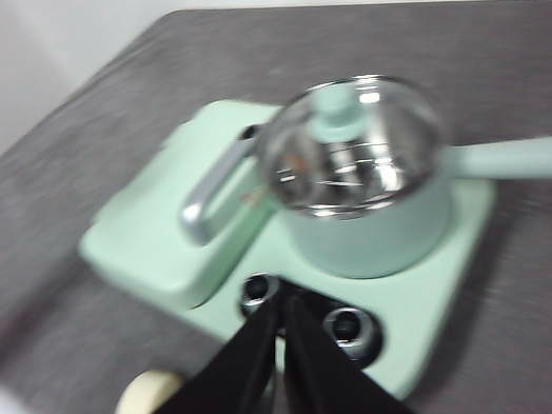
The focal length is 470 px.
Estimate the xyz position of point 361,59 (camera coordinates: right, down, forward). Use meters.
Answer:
(0.128, -0.220, 0.705)

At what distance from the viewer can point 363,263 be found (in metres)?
0.377

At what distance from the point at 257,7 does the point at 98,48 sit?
0.659 m

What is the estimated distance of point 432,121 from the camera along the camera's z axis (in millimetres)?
366

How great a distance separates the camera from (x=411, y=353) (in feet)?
1.124

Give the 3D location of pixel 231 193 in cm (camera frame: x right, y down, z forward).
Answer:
(-4.2, -1.3, 44.2)

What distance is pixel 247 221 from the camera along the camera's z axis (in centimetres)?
45.1

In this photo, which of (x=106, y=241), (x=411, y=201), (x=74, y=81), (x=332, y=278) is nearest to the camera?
(x=411, y=201)

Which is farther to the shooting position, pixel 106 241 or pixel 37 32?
pixel 37 32

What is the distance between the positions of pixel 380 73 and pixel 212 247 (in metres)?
0.388

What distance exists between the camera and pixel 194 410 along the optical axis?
7.4cm

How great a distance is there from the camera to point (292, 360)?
0.103 m

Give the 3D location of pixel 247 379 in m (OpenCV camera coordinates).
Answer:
(-0.005, 0.030, 0.083)

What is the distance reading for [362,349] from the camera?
346 mm

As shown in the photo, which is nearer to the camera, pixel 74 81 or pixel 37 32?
pixel 37 32

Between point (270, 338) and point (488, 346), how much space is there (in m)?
0.339

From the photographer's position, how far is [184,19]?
1.023 metres

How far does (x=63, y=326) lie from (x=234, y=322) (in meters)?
0.247

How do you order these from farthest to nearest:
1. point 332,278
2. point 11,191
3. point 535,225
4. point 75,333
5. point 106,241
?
point 11,191, point 75,333, point 106,241, point 535,225, point 332,278

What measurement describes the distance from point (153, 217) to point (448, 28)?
504 mm

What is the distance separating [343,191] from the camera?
374 mm

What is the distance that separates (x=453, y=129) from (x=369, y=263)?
0.258m
